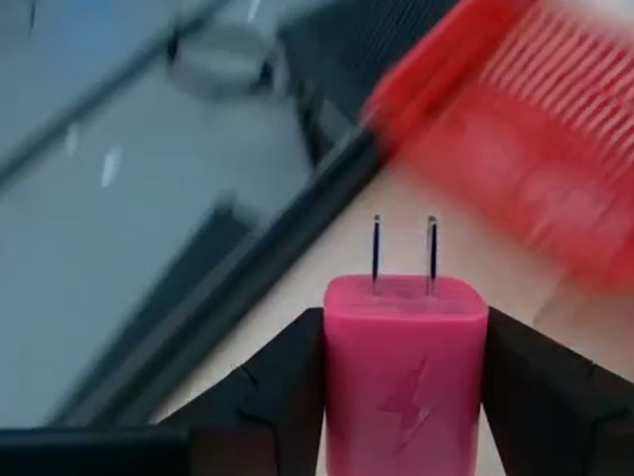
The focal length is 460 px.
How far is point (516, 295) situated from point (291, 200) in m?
0.125

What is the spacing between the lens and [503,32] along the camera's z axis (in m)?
0.250

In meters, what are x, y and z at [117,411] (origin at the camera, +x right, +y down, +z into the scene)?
(-0.094, 0.082, 0.225)

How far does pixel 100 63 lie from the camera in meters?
1.536

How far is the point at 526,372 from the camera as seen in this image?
0.074 meters

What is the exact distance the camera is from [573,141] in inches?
9.82

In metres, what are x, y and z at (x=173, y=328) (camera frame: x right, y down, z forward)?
(-0.069, 0.044, 0.230)

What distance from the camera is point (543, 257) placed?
22.8cm

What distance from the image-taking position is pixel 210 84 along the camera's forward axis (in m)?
1.380

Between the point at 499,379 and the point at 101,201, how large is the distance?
130.5cm

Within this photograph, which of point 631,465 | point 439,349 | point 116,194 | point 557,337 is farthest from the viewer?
point 116,194

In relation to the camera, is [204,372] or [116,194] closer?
[204,372]

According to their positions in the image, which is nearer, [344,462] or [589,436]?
[589,436]

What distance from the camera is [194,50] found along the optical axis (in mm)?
1455

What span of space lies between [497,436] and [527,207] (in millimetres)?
174

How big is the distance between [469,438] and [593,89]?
0.222 metres

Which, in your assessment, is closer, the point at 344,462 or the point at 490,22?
the point at 344,462

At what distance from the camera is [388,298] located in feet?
0.317

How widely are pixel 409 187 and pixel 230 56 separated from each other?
1317mm

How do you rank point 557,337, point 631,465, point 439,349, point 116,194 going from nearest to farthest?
point 631,465 → point 439,349 → point 557,337 → point 116,194

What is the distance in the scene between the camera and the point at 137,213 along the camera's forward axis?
1.213 m

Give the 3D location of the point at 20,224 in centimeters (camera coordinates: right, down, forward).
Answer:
(-75.7, -3.4, 124.1)

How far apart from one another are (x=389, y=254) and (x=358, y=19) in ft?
1.503
